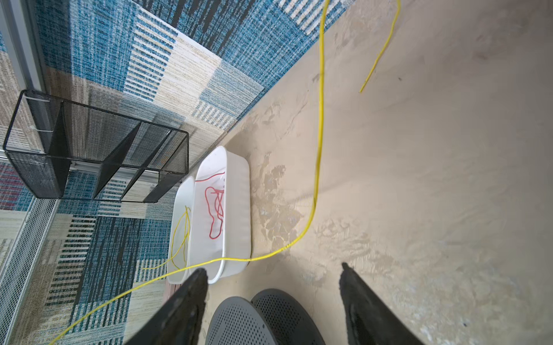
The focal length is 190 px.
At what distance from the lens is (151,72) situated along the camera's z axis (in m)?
0.416

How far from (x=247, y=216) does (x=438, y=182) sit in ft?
0.956

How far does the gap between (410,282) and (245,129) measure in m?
0.408

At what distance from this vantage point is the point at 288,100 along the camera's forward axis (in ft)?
1.211

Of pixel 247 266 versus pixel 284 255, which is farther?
pixel 247 266

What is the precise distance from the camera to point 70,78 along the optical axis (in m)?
0.410

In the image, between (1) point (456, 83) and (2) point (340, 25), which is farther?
(2) point (340, 25)

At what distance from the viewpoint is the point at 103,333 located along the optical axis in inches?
24.00

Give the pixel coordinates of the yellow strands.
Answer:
(185,226)

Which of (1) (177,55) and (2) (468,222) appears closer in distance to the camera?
(2) (468,222)

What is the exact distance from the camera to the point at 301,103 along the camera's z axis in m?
0.342

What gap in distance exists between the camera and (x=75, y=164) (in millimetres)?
668

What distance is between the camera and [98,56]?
1.234 ft

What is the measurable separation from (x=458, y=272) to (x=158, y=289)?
889mm

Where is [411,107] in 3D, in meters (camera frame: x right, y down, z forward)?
(0.147, -0.063, 0.208)

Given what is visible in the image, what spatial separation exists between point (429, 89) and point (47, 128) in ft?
2.465

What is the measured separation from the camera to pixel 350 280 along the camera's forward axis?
8.4cm

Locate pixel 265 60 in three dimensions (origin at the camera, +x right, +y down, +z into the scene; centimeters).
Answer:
(-1.6, -21.5, 40.6)
